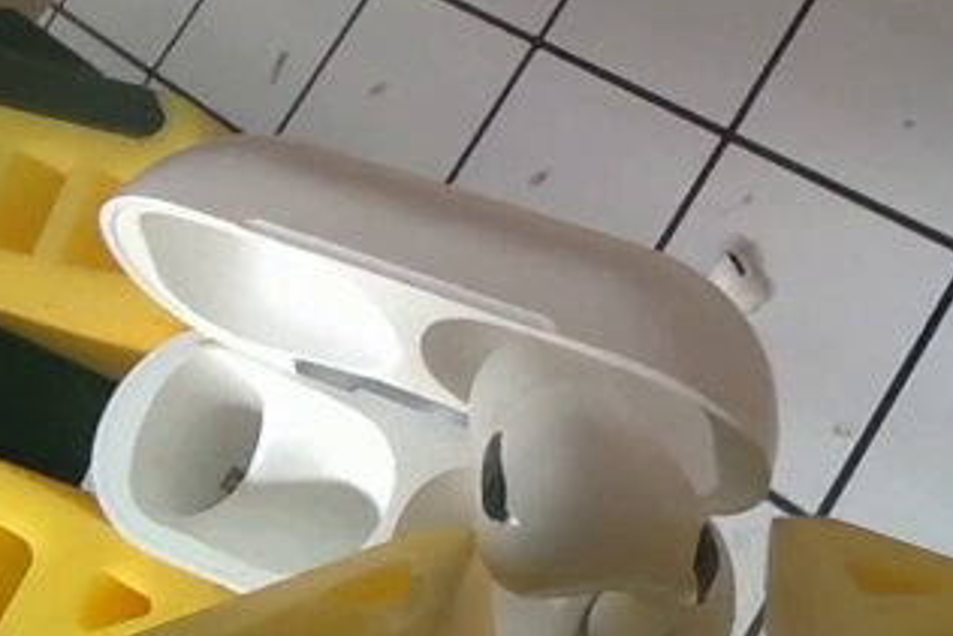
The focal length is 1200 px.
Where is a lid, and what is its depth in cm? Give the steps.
Location: (291, 251)
Opposite edges: (122, 193), (776, 412)
Size in the image = sqrt((776 - 122)^2 + (412 - 193)^2) = 690 px
Physical size: about 5.5 cm
Depth = focal length * physical size / size in the image = 1200 * 5.5 / 690 = 9.6 cm
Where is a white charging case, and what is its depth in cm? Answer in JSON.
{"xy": [291, 435], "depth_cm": 10.7}
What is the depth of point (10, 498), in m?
0.109
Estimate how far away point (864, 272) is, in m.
0.398
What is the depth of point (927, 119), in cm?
40.8
